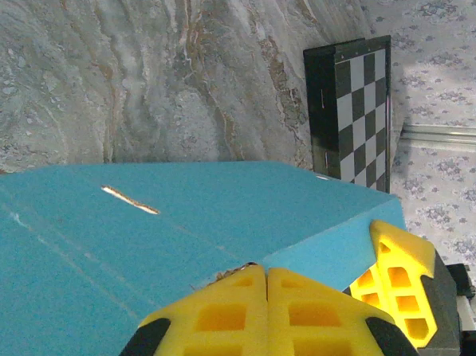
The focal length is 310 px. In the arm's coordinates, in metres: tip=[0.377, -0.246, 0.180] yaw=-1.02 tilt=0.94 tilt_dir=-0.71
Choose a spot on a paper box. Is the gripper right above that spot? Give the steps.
Paper box: pixel (159, 244)
Spot straight below the gripper: (222, 265)
Offset right in the picture ≈ -0.011 m
Offset up in the picture ≈ 0.005 m
Picture right, in the arm's axes = (cos(yaw), sin(yaw)) = (cos(-1.02), sin(-1.02)) = (0.523, -0.852)
Picture up, in the arm's axes = (-sin(yaw), cos(yaw)) = (0.852, 0.523)
Move = offset right · picture right + offset up · picture up = -0.011 · (0.523, -0.852) + 0.005 · (0.852, 0.523) = (-0.001, 0.012) m
Target = tip + move = (0.377, -0.246) + (-0.001, 0.012) = (0.376, -0.234) m
Length of the move = √((-0.001)² + 0.012²) = 0.012 m
Lined up (within 0.02 m)? 0.012 < 0.02, so yes
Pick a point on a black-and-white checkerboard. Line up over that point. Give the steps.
Black-and-white checkerboard: pixel (359, 109)
Spot straight below the gripper: (222, 265)
Offset right in the picture ≈ 0.353 m
Offset up in the picture ≈ 0.043 m
Picture right, in the arm's axes = (cos(yaw), sin(yaw)) = (cos(-1.02), sin(-1.02)) = (0.523, -0.852)
Picture up, in the arm's axes = (-sin(yaw), cos(yaw)) = (0.852, 0.523)
Move = offset right · picture right + offset up · picture up = 0.353 · (0.523, -0.852) + 0.043 · (0.852, 0.523) = (0.221, -0.278) m
Target = tip + move = (0.377, -0.246) + (0.221, -0.278) = (0.598, -0.524) m
Length of the move = √(0.221² + (-0.278)²) = 0.355 m
Lined up already (within 0.02 m)? 0.355 ≥ 0.02, so no
